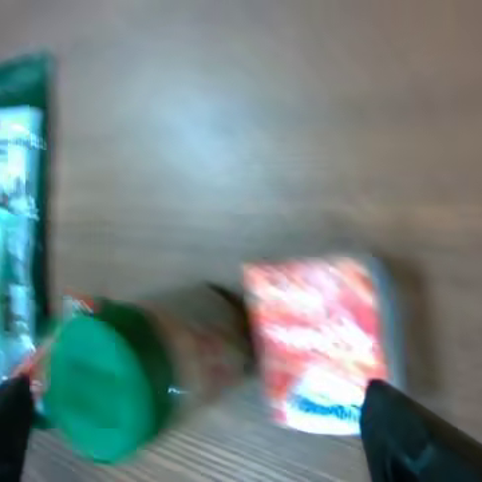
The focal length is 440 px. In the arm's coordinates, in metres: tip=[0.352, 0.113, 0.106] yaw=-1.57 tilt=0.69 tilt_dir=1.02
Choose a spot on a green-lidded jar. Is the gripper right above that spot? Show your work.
Green-lidded jar: at (151, 355)
Going straight down, the gripper lands at: (338, 310)
Gap right in the picture: about -0.060 m
Gap up in the picture: about -0.019 m
Picture right, in the arm's axes = (cos(yaw), sin(yaw)) = (cos(-1.57), sin(-1.57)) = (0.001, -1.000)
Picture up, in the arm's axes = (-sin(yaw), cos(yaw)) = (1.000, 0.001)
Move = gap right * picture right + gap up * picture up = -0.060 * (0.001, -1.000) + (-0.019) * (1.000, 0.001) = (-0.019, 0.060) m
New position = tip + move = (0.352, 0.113) + (-0.019, 0.060) = (0.333, 0.173) m
Distance to move = sqrt((-0.019)^2 + 0.060^2) = 0.063 m
Lined up (within 0.02 m)? 0.063 >= 0.02, so no
